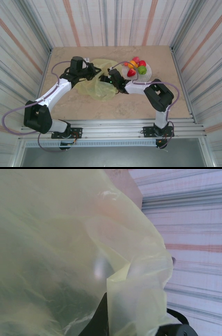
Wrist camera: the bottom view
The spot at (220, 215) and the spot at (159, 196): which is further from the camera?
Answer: spot at (159, 196)
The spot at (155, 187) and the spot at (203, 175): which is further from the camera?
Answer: spot at (155, 187)
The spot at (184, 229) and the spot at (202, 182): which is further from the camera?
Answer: spot at (184, 229)
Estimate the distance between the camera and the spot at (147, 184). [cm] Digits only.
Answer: 65.7
